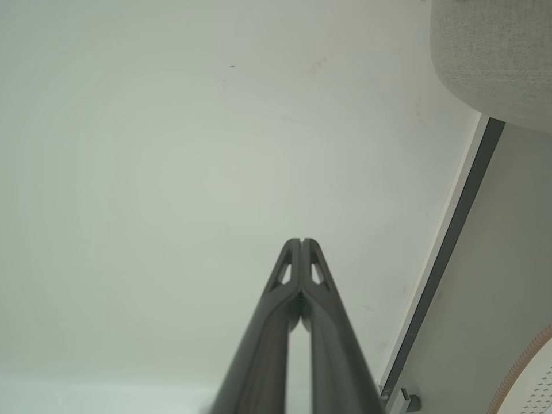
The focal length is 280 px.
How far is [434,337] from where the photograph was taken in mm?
764

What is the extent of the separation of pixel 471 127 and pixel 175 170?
660 mm

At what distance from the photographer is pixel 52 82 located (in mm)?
579

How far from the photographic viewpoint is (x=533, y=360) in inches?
13.05

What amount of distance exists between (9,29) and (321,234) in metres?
0.725

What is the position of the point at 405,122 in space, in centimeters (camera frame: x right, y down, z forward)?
(27.7, -18.1, 59.1)

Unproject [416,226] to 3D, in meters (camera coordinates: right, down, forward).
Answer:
(0.362, 0.049, 0.695)

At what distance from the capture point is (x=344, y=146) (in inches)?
24.30

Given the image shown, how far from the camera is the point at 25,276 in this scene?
0.775 metres

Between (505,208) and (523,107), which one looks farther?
(505,208)

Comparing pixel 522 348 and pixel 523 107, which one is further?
pixel 522 348

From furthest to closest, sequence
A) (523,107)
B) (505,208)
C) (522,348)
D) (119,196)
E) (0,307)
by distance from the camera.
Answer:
(0,307) > (119,196) > (505,208) > (522,348) > (523,107)

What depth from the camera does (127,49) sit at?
55.4 centimetres

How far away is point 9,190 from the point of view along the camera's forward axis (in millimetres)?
672

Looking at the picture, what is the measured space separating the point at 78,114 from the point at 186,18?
286 mm

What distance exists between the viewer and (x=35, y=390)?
1001 mm

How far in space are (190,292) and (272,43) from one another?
2.116 ft

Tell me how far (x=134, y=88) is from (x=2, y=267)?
0.611 metres

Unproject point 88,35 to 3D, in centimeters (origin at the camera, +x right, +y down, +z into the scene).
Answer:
(-33.4, -30.6, 54.6)

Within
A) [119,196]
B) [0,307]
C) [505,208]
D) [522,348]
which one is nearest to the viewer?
[522,348]

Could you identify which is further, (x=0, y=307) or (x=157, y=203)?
(x=0, y=307)

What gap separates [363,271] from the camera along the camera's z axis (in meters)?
0.760

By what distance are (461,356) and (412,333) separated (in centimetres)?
20.8
